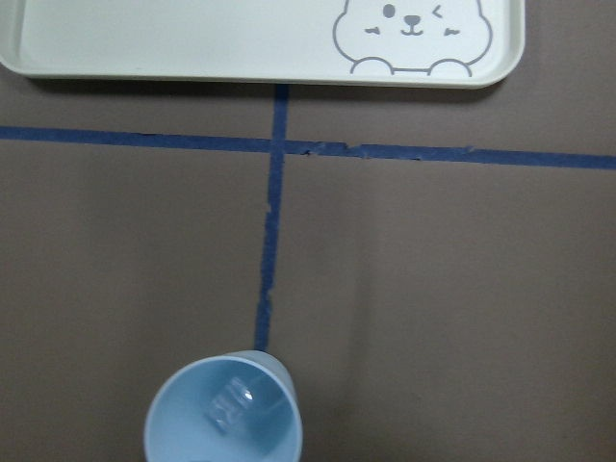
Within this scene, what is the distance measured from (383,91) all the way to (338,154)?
0.183 feet

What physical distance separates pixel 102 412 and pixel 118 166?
17.1cm

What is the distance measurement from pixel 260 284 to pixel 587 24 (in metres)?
0.298

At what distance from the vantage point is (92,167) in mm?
320

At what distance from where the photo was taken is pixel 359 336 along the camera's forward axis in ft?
0.987

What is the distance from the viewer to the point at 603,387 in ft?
0.956

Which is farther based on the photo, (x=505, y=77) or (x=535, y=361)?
(x=505, y=77)

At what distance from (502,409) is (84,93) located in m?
0.366

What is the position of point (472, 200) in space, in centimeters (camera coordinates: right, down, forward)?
(11.2, -2.0, 30.7)

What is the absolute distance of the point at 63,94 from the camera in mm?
327

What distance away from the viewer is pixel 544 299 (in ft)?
0.980

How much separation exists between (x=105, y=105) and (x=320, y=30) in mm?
166

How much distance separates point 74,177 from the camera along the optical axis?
0.320 meters

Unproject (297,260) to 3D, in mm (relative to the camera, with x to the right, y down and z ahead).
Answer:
(-8, 21, 308)

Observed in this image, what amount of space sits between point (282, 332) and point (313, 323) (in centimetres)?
2.2

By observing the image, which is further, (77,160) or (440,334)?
(77,160)

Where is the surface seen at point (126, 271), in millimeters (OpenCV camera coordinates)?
(-128, 30, 311)

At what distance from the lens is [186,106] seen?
322mm

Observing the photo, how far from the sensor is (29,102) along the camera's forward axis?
1.072 ft

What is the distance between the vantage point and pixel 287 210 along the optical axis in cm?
31.1
